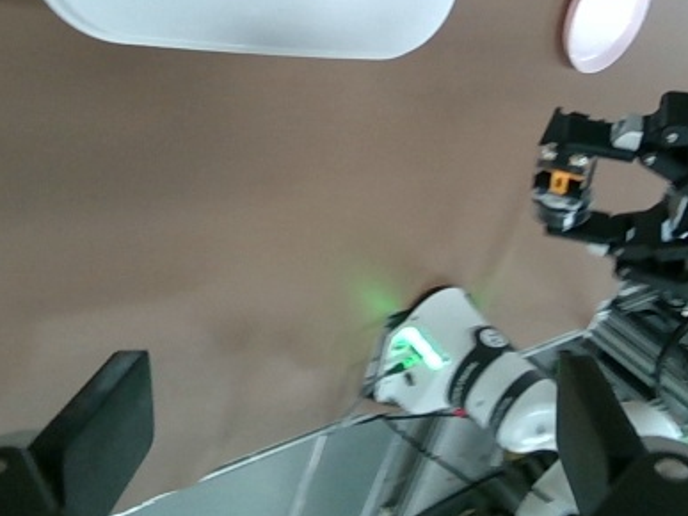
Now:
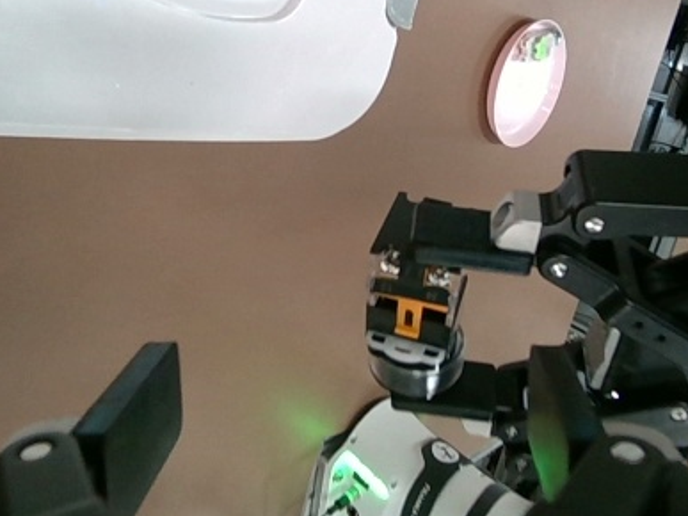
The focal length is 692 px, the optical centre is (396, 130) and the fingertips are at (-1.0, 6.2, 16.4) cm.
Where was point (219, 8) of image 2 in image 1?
out of view
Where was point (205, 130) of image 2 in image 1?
[295, 48]
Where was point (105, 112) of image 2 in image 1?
[217, 30]
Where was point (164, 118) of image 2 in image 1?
[262, 36]
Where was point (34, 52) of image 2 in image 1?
out of view
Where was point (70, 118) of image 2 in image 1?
[190, 34]
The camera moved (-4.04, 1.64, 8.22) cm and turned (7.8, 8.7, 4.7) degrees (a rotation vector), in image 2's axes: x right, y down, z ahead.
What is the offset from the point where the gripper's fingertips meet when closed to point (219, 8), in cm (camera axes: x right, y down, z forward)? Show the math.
Match in image 1: out of view, so can't triangulate
Depth: about 37.1 cm
Right of the camera = (x - centre x) * depth / focal length = (219 - 396) * 37.1 / 692 = -9.5 cm
Down from the camera = (y - centre y) * depth / focal length = (8 - 130) * 37.1 / 692 = -6.5 cm
From the fingertips = (right, down, depth) - fingertips = (-9.5, -6.5, 37.1) - (-1.0, 6.2, 16.4) = (-8.5, -12.7, 20.7) cm
If I closed now, would that point be between the fingertips? no
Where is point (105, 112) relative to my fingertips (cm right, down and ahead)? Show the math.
Match in image 1: (217, 30)
Lens distortion: small
With the camera's turn undone = (217, 30) rotated by (-7.8, -8.7, -4.7) degrees = (97, 142)
Parallax in y = 142 - 112 = 30 px
Pixels from centre = 142 - 130 = 12 px
Depth = (focal length * move down - pixels from centre * move ahead) / parallax = (692 * 1.64 - 12 * 8.22) / 30 = (1134.88 - 98.64) / 30 = 1036.24 / 30 = 34.5 cm
Right of the camera = (x - centre x) * depth / focal length = (105 - 396) * 34.5 / 692 = -14.5 cm
Down from the camera = (y - centre y) * depth / focal length = (112 - 130) * 34.5 / 692 = -0.9 cm
From the fingertips = (right, down, depth) - fingertips = (-14.5, -0.9, 34.5) - (-1.0, 6.2, 16.4) = (-13.5, -7.1, 18.1) cm
If I closed now, would that point be between the fingertips? no
